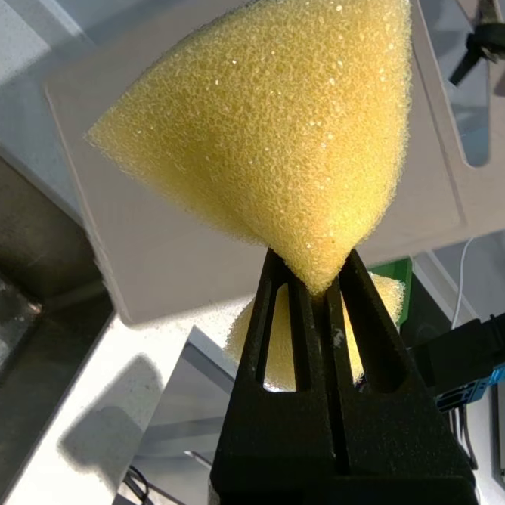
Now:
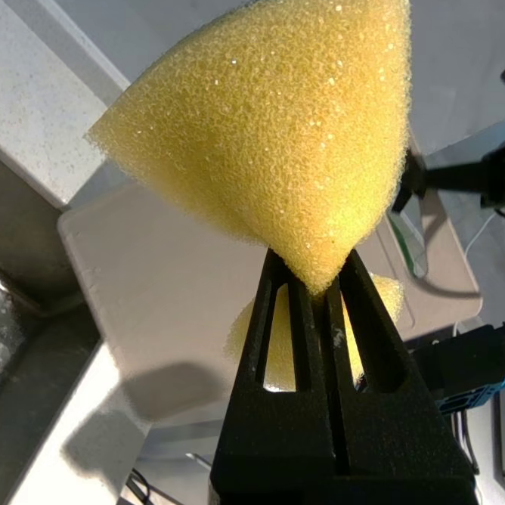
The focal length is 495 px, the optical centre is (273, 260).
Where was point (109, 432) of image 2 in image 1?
[107, 428]
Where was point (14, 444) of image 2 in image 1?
[12, 439]
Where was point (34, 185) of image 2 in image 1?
[33, 182]
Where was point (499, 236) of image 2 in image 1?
[498, 237]
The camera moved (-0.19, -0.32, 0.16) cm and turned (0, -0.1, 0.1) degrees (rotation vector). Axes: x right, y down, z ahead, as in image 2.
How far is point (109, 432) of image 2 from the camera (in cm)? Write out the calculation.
In image 1: (107, 428)
Lens distortion: small
With the camera's turn undone = (107, 428) rotated by (0, 0.1, -0.1) degrees = (108, 428)
Parallax in y = 428 − 432 = -4 px, too small to triangulate
Depth by eye ≈ 51.7 cm
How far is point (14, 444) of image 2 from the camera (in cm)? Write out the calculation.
In image 1: (12, 439)
Lens distortion: small
With the camera's turn undone = (12, 439) rotated by (0, 0.1, -0.1) degrees = (13, 439)
Parallax in y = 439 − 444 = -5 px, too small to triangulate
Depth by eye ≈ 49.7 cm
